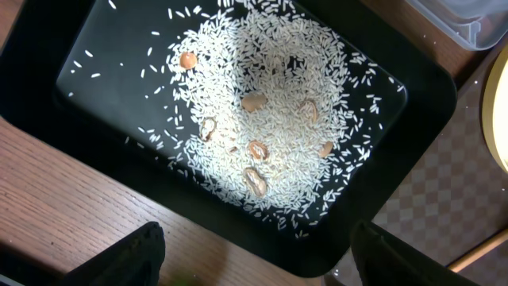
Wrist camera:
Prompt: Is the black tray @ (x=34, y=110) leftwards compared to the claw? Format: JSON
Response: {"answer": true}

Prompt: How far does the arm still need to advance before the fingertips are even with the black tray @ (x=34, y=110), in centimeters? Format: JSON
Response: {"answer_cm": 10.1}

